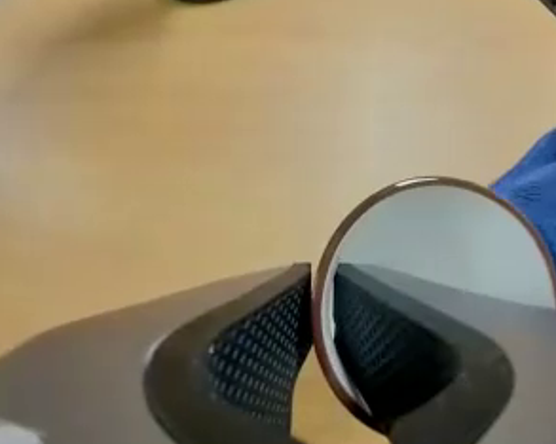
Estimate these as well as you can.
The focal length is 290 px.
Determine whether point (105, 44) is positioned at a distance of less than 18 centimeters from the camera. Write 1 for yes and 0 for no. -> 0
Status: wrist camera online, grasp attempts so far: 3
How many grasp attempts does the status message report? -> 3 attempts
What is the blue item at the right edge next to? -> The blue item is next to the round object with the brown rim.
Distance of the point at (441, 249) relative to point (105, 44)? -> My estimate is 34.5 centimeters.
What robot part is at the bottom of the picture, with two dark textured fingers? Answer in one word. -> Gripper
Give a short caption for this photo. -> Gripper at a round brown-rimmed object
From the camera, how far is the point at (441, 249)? -> Close to 10.6 centimeters.
